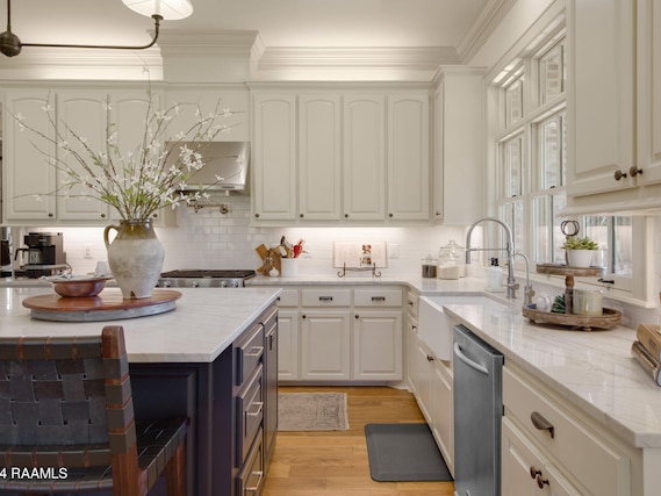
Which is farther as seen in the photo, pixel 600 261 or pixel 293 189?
pixel 293 189

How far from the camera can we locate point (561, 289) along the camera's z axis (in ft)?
7.83

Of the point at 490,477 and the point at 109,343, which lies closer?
the point at 109,343

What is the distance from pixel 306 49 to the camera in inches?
168

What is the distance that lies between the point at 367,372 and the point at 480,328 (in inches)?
84.8

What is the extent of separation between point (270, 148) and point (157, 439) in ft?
10.3

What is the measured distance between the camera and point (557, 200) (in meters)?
2.69

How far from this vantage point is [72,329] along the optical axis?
153 cm

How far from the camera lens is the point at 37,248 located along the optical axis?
4.09m

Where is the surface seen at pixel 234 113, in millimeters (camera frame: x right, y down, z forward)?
(-855, -1196, 4009)

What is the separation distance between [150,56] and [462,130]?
299 centimetres

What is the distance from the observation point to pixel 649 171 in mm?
1234

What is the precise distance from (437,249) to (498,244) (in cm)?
75

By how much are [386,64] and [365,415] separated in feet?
10.4

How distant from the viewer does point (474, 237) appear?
409 cm

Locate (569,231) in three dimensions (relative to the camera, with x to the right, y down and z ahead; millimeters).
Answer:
(1324, -90, 2475)

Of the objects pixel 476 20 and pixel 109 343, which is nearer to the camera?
pixel 109 343

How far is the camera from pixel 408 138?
4008 millimetres

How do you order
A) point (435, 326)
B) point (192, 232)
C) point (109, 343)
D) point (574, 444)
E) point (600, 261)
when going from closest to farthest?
point (109, 343) → point (574, 444) → point (600, 261) → point (435, 326) → point (192, 232)

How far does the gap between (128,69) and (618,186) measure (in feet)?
14.5

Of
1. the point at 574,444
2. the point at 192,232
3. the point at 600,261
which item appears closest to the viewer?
the point at 574,444

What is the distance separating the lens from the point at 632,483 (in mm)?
866

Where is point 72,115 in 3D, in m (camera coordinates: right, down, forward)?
(-2.30, -1.18, 4.04)
